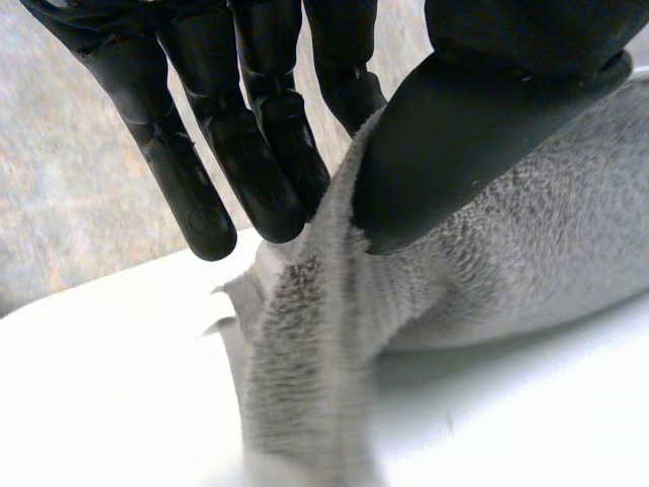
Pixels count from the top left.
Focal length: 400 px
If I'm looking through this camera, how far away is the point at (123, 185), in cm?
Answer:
Roughly 59.7 cm from the viewpoint.
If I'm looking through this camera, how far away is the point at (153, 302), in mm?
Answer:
Maybe 483 mm.
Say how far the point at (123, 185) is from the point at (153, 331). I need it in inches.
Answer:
11.4 in
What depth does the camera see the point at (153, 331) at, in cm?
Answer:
Its depth is about 41.1 cm.
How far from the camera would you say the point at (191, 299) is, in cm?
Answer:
I'd say 46.1 cm.
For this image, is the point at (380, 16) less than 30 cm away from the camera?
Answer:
No.
